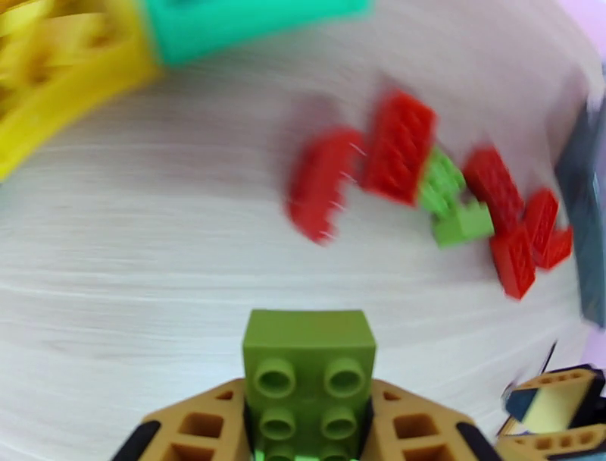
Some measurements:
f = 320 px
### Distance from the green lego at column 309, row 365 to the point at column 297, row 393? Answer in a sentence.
That's roughly 0.9 centimeters.

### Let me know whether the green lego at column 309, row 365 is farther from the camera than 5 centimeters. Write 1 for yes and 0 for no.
1

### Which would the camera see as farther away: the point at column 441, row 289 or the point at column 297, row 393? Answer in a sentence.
The point at column 441, row 289 sits farther back.

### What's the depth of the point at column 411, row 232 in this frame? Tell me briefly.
Looks like 21.0 centimeters.

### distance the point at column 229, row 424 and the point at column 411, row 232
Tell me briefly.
About 17.8 centimeters.

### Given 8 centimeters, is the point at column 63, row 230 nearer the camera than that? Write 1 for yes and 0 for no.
0

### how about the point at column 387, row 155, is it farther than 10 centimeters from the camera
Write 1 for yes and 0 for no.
1

